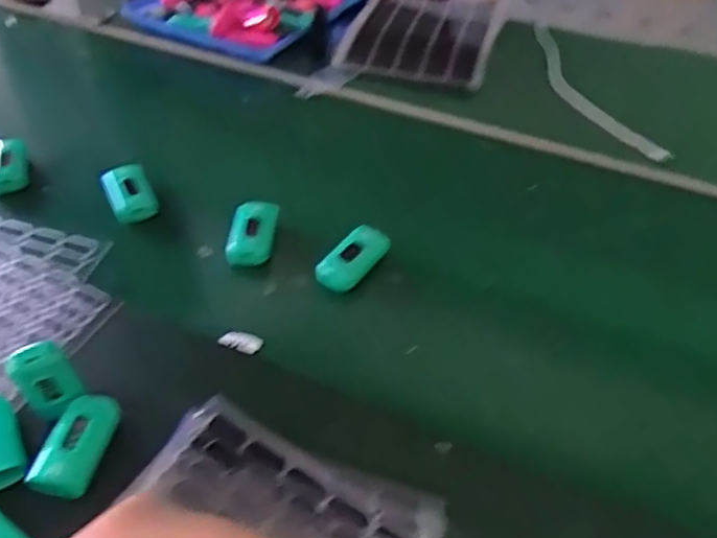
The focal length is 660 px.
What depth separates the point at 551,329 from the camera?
64.8 centimetres

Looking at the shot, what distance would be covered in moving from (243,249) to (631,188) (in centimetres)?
39.8

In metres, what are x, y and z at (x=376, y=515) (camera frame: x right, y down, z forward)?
(0.012, 0.159, 0.424)

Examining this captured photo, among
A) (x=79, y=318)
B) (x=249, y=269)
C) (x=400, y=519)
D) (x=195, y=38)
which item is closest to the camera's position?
(x=400, y=519)

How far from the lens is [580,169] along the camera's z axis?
2.293ft

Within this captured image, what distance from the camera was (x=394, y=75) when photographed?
2.701 feet

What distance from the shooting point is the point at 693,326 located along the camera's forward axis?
2.070 feet

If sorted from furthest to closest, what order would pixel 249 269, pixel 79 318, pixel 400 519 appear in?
pixel 249 269 > pixel 79 318 > pixel 400 519

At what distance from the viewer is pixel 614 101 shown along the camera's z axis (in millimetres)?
849

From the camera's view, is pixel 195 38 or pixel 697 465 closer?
pixel 697 465

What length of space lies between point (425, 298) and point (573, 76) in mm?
402

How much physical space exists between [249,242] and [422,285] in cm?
17.4

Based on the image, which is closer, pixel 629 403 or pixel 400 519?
pixel 400 519

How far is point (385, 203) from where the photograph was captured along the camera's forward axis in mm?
690

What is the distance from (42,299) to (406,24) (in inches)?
23.97

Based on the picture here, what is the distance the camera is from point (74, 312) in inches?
21.05

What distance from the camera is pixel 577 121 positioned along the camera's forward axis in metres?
0.811

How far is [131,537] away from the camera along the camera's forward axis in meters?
0.205

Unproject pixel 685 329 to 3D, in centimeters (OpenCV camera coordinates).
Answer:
(31.5, 5.8, 63.3)

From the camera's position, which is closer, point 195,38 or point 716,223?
point 716,223

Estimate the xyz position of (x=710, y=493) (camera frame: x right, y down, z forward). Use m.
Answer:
(0.334, 0.213, 0.623)

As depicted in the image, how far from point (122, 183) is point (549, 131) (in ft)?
1.668
